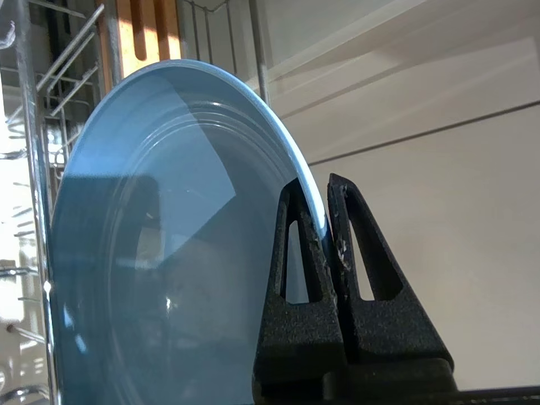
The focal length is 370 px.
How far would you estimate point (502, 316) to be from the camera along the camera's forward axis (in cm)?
27.5

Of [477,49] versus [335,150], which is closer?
[477,49]

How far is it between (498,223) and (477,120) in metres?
0.084

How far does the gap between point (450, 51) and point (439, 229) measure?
150 mm

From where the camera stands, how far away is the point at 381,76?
0.342m

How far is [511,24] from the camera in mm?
257

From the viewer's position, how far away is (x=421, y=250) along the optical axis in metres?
0.326

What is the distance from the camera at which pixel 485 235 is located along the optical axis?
0.282 metres

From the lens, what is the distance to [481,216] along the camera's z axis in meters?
0.283

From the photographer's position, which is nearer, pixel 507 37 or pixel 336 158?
pixel 507 37

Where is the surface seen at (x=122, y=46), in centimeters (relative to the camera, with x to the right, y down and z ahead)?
(-9.7, -10.3, 25.2)

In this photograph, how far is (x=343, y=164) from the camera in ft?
1.263

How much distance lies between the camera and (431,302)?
1.056 feet

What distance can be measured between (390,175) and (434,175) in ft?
0.146

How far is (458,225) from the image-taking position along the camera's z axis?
298 mm

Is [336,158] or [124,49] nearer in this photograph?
[124,49]

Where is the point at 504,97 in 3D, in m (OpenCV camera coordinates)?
(0.178, -0.080, 0.264)

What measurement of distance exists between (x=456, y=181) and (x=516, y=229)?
0.059m

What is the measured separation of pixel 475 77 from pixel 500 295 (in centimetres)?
17.5

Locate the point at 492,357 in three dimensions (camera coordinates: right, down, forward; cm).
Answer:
(18.3, 12.8, 28.4)

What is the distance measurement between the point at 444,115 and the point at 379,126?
64 mm
